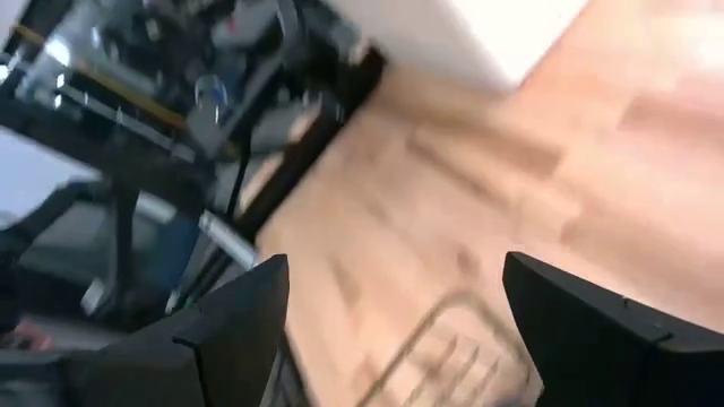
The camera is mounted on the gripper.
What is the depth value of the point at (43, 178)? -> about 294.0cm
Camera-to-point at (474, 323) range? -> about 35.7cm
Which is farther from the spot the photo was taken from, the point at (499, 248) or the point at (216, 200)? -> the point at (216, 200)
